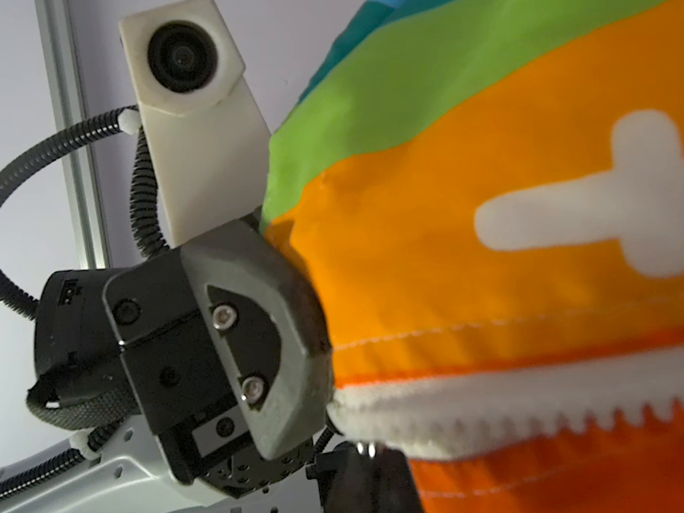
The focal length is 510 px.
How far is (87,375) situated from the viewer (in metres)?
0.219

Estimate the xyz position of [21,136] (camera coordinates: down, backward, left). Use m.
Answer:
(-0.135, -0.607, 0.373)

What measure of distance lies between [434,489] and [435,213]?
43 mm

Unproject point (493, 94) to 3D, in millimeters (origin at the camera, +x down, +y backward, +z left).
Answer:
(-26, -83, -26)

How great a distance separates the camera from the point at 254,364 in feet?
0.412

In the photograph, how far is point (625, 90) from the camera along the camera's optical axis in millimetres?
71

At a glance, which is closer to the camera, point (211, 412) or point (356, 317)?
point (356, 317)

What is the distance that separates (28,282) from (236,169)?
2.035 feet

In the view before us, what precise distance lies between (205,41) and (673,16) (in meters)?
0.117

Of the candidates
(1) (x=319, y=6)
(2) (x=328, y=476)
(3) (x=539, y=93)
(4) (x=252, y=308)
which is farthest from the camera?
(1) (x=319, y=6)

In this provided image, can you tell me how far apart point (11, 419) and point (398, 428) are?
2.556ft

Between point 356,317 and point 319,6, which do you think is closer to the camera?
point 356,317

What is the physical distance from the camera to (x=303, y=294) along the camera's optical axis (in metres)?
0.111

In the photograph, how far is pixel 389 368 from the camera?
93mm

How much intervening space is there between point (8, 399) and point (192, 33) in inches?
28.32

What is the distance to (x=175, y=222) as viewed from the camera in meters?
0.153

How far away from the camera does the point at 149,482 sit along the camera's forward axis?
0.294m

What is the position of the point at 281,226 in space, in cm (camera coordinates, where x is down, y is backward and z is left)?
(-0.7, -12.1, 1.4)

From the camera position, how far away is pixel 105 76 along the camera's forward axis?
23.72 inches

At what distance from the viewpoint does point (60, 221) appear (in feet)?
2.113

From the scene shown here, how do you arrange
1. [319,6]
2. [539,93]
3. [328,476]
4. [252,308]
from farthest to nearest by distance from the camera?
1. [319,6]
2. [328,476]
3. [252,308]
4. [539,93]
